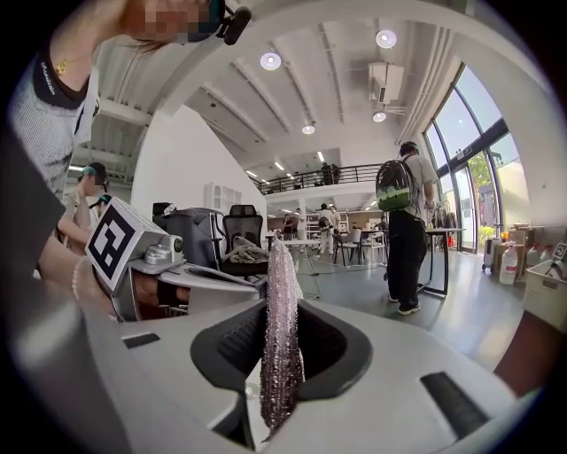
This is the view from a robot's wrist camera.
* **distance camera to the point at x=331, y=142:** 17 ft.
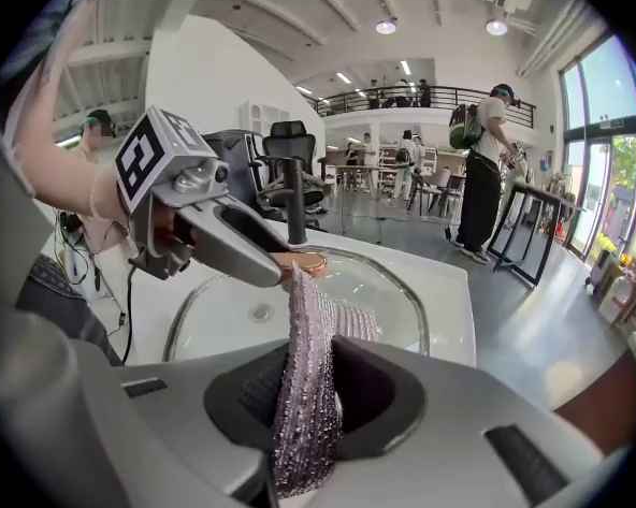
* **distance camera to the point at x=428, y=191:** 7 ft.
